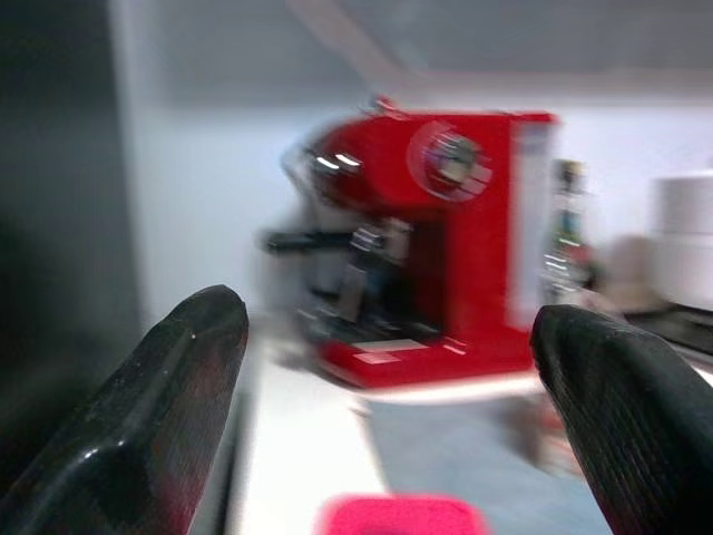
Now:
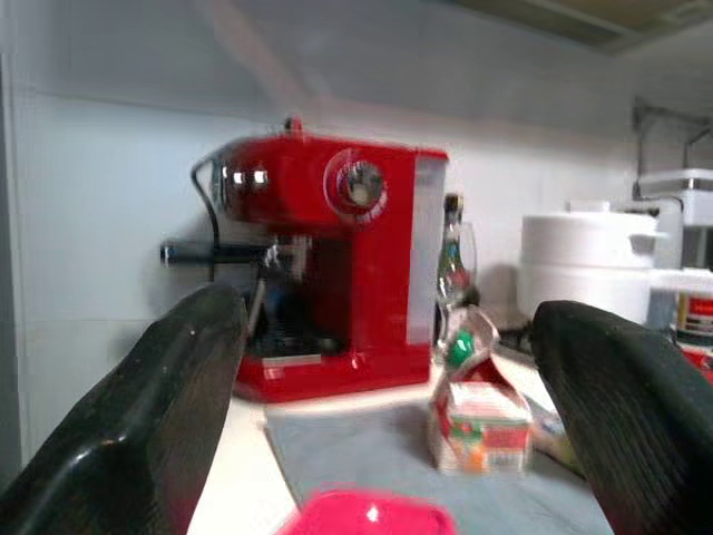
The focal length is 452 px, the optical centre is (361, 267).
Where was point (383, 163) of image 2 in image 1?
[478, 133]
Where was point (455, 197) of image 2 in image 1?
[570, 164]
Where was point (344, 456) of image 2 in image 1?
[438, 448]
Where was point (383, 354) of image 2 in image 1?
[486, 340]
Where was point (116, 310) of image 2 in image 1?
hidden
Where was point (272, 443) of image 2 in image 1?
[365, 430]
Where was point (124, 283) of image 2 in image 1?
[235, 272]
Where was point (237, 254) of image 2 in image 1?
[333, 240]
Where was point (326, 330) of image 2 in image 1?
[426, 314]
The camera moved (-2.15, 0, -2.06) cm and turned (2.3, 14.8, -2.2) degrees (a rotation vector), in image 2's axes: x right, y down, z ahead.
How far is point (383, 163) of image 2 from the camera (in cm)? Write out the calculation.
In image 1: (478, 133)
Lens distortion: small
With the camera's turn undone = (478, 133) rotated by (-2.3, -14.8, 2.2) degrees = (363, 159)
Parallax in x = 363 - 383 = -20 px
Pixels from centre = 363 - 361 = 2 px
Depth = (focal length * move right - pixels from centre * move ahead) / parallax = (452 * (-2.15) - 2 * (-2.06)) / (-20) = (-971.8 - (-4.12)) / (-20) = -967.68 / (-20) = 48.4 cm
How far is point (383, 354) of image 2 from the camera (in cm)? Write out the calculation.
In image 1: (486, 340)
Lens distortion: small
With the camera's turn undone = (486, 340) rotated by (-2.3, -14.8, 2.2) degrees = (364, 358)
Parallax in x = 364 - 383 = -19 px
Pixels from centre = 364 - 361 = 3 px
Depth = (focal length * move right - pixels from centre * move ahead) / parallax = (452 * (-2.15) - 3 * (-2.06)) / (-19) = (-971.8 - (-6.18)) / (-19) = -965.62 / (-19) = 50.8 cm
